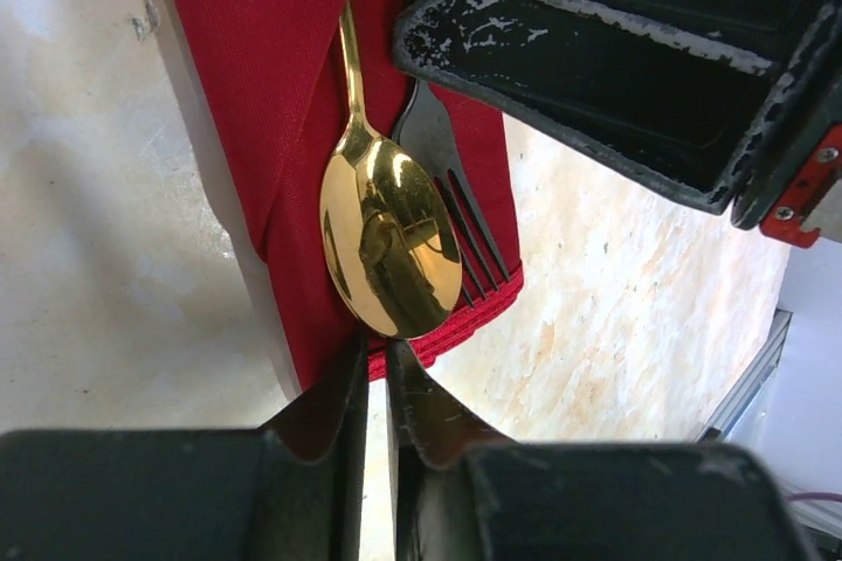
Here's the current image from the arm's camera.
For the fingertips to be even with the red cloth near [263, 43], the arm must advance 1.9 cm.
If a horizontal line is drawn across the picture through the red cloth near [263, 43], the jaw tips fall below it.
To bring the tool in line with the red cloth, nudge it left.
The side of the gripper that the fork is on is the right.
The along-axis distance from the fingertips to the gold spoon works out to 0.7 cm.
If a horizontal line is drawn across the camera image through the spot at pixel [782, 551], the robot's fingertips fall above it.
